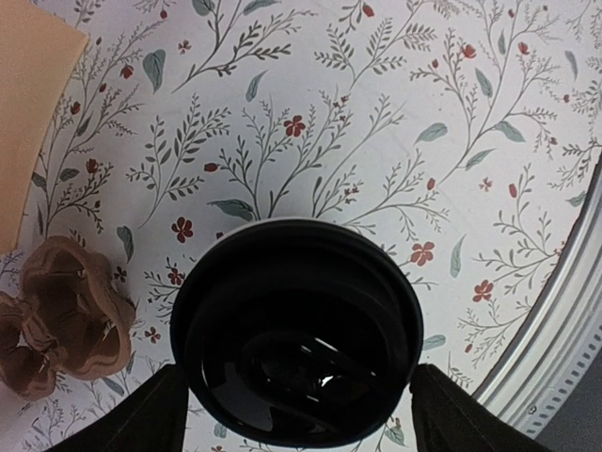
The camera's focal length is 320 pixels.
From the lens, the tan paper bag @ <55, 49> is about 17.0 centimetres away.
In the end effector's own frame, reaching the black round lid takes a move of 0.1 centimetres left, 2.4 centimetres up and 0.6 centimetres forward.
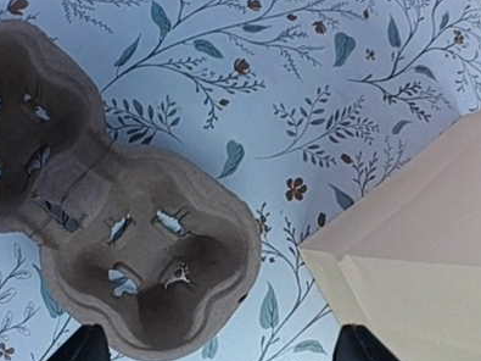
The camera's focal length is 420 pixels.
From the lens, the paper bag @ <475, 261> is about 12.7 centimetres away.
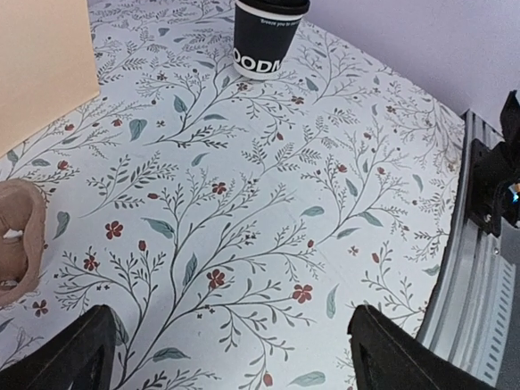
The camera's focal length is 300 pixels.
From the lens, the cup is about 30.2 centimetres away.
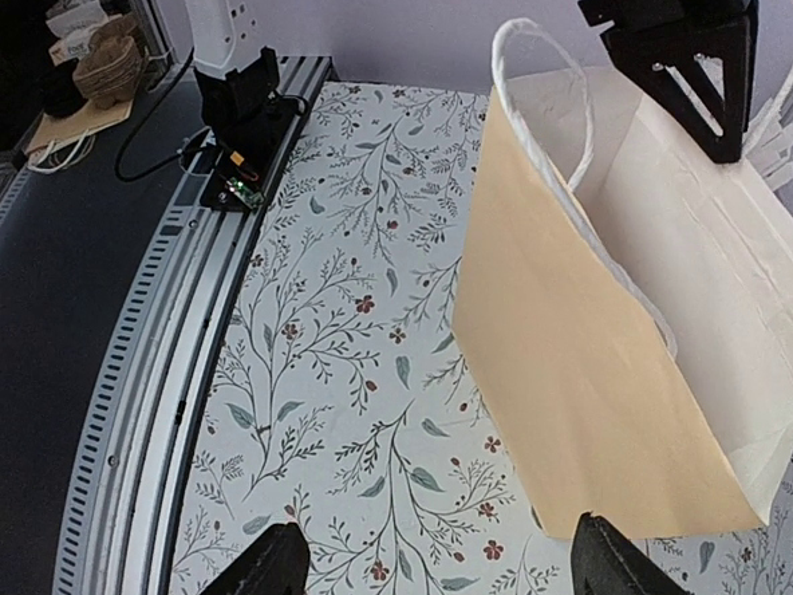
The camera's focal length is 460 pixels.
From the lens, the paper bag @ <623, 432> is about 18.6 centimetres away.
